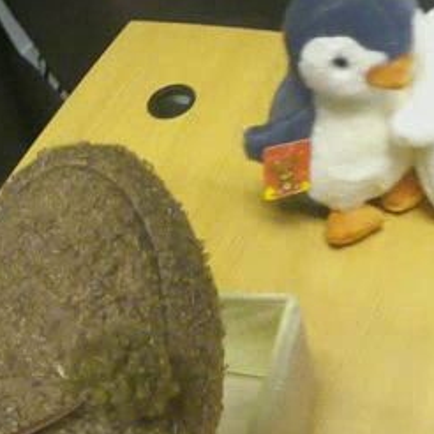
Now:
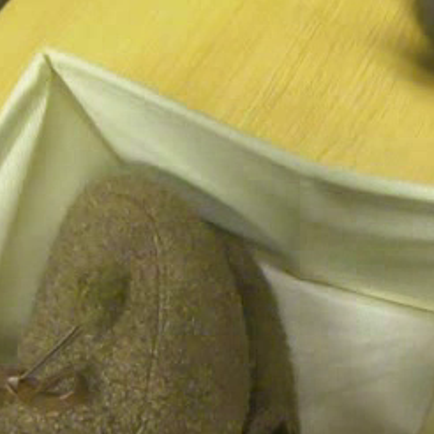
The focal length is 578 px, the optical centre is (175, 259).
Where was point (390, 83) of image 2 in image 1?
[255, 227]
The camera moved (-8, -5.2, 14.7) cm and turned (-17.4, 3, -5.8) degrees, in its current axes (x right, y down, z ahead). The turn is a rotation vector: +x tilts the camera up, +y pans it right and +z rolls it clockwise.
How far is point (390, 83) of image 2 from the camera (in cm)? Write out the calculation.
In image 1: (255, 227)
Lens distortion: too large to triangulate
Depth by eye ≈ 33.2 cm
